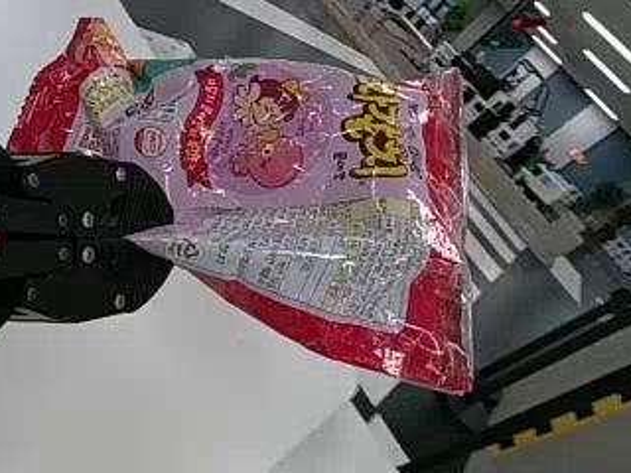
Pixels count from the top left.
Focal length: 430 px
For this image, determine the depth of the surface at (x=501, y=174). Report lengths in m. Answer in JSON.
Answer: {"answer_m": 6.93}
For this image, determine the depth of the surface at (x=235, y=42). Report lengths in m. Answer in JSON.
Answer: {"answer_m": 3.16}
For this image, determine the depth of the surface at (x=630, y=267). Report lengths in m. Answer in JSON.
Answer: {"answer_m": 12.44}
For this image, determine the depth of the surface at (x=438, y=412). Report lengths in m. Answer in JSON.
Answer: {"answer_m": 2.01}
